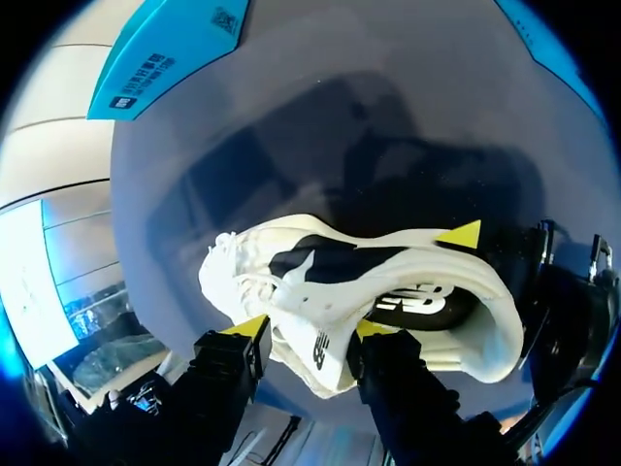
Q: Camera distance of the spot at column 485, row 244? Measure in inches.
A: About 5.6 in
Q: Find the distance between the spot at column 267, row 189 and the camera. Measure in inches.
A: About 8.2 in
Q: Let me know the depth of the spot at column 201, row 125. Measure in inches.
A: About 8.8 in
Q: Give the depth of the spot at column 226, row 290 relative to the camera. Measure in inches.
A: About 6.2 in
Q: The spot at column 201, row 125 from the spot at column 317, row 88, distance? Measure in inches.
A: About 6.6 in
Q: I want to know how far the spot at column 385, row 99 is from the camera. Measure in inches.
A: About 5.7 in
